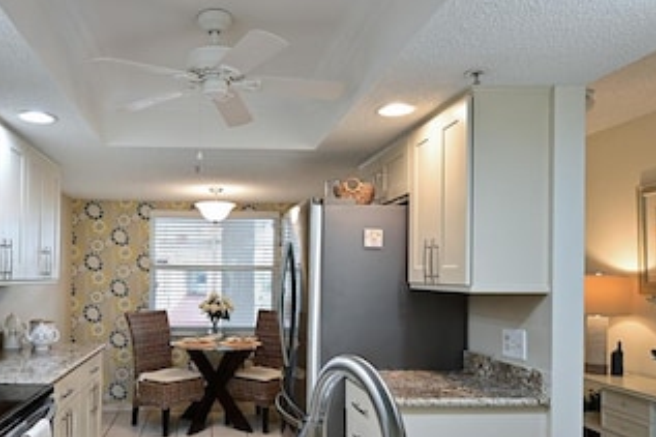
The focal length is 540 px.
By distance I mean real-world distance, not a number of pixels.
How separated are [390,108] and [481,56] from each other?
2.05 ft

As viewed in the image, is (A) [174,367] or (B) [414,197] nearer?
(B) [414,197]

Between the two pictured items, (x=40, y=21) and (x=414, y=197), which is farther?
(x=414, y=197)

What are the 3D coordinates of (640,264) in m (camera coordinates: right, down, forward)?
(1.85, 0.32, 3.70)

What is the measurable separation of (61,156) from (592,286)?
3599mm

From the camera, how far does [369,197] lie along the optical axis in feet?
10.9

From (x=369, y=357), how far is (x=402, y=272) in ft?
1.61

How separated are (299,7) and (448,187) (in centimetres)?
106

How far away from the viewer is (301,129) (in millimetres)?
3603

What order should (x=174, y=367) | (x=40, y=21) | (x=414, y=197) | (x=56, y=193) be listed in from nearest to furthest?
(x=40, y=21) → (x=414, y=197) → (x=56, y=193) → (x=174, y=367)

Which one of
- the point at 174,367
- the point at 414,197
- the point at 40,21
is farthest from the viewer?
the point at 174,367

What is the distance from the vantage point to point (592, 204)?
413 centimetres

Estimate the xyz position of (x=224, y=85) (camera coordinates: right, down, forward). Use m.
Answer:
(-0.46, -0.55, 2.36)

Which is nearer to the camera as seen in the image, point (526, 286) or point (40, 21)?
point (40, 21)

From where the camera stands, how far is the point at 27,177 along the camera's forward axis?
3158mm

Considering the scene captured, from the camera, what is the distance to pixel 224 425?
4746 millimetres

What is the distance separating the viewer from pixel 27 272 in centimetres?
308

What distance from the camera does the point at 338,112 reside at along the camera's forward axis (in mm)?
2998

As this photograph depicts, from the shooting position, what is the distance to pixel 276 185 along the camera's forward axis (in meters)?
5.00

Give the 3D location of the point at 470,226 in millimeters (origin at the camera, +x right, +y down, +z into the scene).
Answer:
(595, 56, 2543)

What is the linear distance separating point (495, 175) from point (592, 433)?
196cm

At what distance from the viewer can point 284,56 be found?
2.92 m

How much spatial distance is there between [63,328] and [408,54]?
14.7 ft
